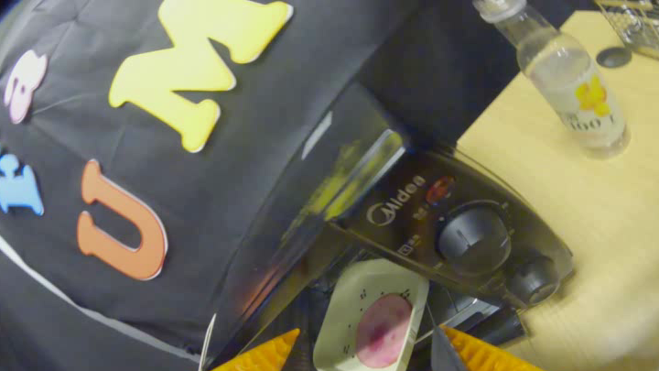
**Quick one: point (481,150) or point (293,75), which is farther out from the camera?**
point (293,75)

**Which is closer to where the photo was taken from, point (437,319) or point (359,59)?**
point (437,319)

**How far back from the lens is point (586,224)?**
176 millimeters

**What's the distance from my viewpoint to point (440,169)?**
105 millimeters

